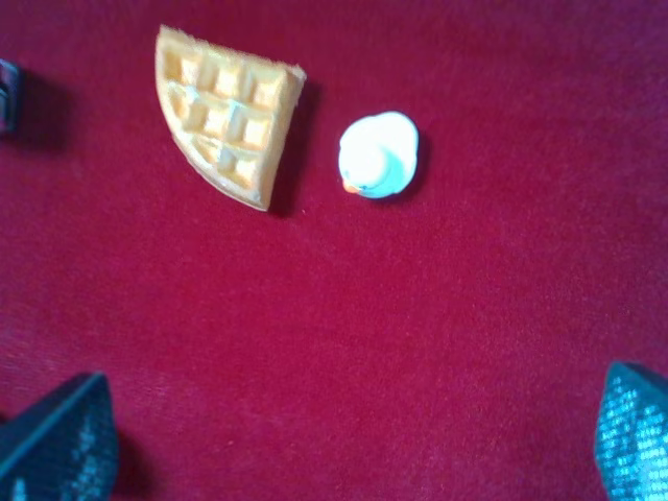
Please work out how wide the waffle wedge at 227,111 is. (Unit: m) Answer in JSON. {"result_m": 0.073}
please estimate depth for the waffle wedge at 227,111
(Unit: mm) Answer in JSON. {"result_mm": 357}
